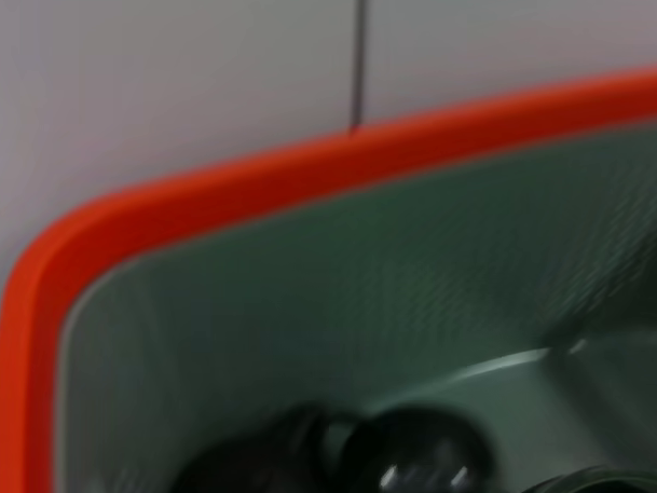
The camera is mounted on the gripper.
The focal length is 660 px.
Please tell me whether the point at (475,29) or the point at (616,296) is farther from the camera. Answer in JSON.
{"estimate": "point at (616,296)"}
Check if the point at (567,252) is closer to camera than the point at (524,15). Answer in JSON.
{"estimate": false}
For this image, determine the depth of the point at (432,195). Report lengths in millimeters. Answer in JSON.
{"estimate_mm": 278}
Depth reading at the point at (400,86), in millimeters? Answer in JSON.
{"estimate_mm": 268}
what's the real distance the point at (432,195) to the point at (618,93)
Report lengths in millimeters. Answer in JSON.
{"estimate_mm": 91}
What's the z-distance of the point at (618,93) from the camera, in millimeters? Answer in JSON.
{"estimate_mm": 283}
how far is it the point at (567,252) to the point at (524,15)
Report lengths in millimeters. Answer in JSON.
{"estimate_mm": 135}
